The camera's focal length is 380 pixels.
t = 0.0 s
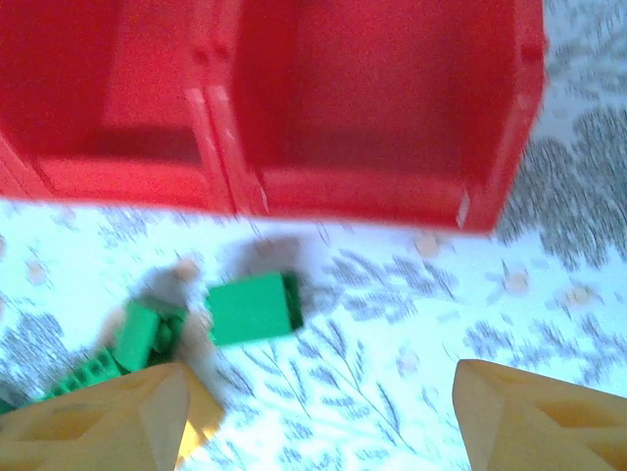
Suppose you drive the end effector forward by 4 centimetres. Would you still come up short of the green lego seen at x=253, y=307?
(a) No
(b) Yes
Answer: b
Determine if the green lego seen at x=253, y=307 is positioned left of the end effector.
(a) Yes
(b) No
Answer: a
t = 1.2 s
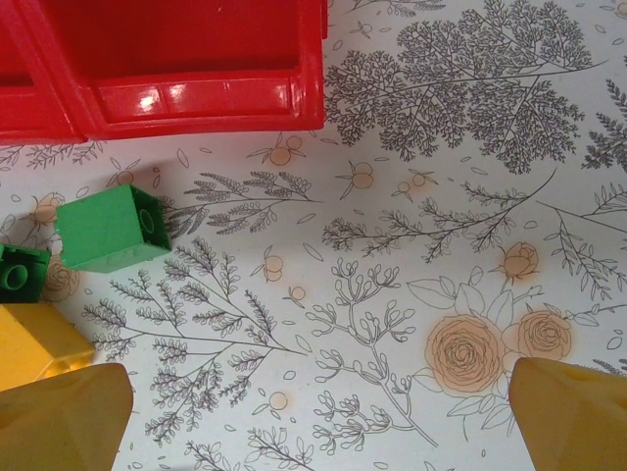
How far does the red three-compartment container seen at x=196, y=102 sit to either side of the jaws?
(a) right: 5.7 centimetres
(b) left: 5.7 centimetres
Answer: b
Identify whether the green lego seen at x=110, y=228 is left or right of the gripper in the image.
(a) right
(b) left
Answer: b
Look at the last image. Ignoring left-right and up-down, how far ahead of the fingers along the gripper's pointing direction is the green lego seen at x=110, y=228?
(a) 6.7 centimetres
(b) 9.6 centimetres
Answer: b
